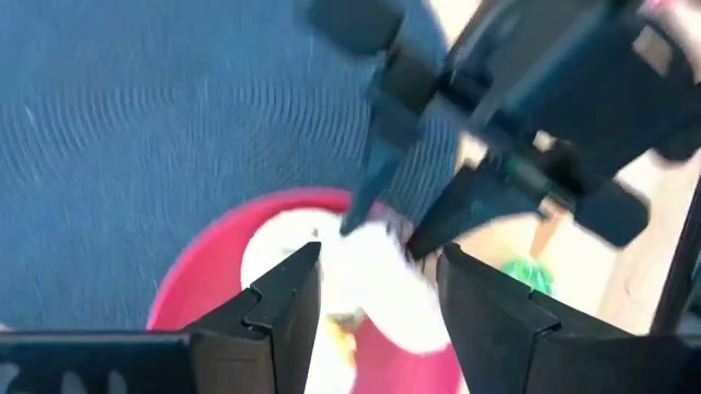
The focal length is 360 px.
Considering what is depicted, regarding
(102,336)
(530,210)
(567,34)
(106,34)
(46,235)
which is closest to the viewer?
(102,336)

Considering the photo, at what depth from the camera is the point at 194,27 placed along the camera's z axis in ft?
0.85

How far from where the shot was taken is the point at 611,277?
0.29 m

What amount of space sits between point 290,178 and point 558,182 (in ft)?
0.56

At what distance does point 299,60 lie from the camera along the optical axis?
270 millimetres

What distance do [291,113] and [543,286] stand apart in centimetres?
23.3

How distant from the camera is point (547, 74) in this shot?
0.11 meters

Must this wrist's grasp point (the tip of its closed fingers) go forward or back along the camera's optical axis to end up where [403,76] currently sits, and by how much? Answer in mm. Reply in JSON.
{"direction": "forward", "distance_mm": 44}

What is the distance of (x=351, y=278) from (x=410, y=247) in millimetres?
38

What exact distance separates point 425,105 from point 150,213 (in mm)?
195

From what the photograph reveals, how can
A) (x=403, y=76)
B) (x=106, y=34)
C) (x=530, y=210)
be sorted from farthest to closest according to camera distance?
(x=106, y=34), (x=530, y=210), (x=403, y=76)

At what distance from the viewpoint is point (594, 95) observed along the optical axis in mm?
109

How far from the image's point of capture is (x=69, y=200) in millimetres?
231

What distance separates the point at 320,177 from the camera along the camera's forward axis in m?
0.26

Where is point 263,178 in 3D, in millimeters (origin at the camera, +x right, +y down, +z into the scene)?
(-64, -15, 254)

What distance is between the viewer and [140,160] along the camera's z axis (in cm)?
24.1

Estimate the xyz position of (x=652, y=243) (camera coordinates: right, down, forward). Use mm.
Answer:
(259, 37, 304)

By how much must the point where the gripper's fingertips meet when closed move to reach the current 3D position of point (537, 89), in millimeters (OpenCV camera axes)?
(50, -55, 6)

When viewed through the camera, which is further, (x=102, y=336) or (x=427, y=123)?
(x=427, y=123)

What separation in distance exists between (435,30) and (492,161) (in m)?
0.17

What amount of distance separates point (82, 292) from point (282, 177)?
148 mm

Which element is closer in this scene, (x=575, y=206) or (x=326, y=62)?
(x=575, y=206)

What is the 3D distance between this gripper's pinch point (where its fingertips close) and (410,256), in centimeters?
9.4

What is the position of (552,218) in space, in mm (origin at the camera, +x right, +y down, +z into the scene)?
(164, 15, 291)

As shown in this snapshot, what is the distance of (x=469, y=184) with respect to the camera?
0.18m

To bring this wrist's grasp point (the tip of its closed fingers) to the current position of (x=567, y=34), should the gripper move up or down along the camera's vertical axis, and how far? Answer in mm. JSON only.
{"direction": "up", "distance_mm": 70}
